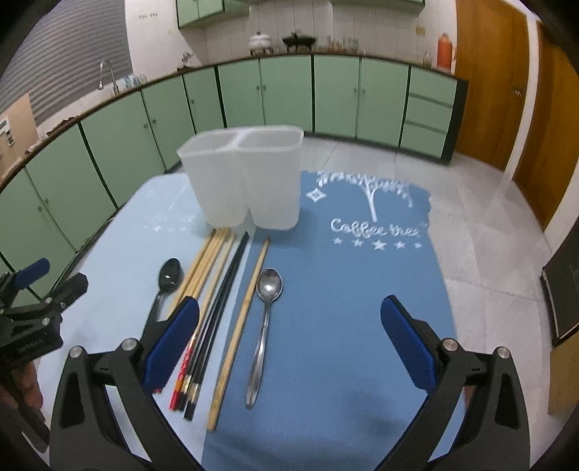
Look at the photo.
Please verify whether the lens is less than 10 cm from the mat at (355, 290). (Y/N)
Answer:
N
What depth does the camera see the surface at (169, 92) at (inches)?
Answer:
48.1 in
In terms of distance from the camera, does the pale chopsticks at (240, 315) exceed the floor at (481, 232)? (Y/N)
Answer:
N
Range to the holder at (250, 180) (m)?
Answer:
0.249 m
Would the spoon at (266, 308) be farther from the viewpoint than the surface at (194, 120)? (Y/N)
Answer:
N
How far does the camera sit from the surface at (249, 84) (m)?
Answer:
1.599 m
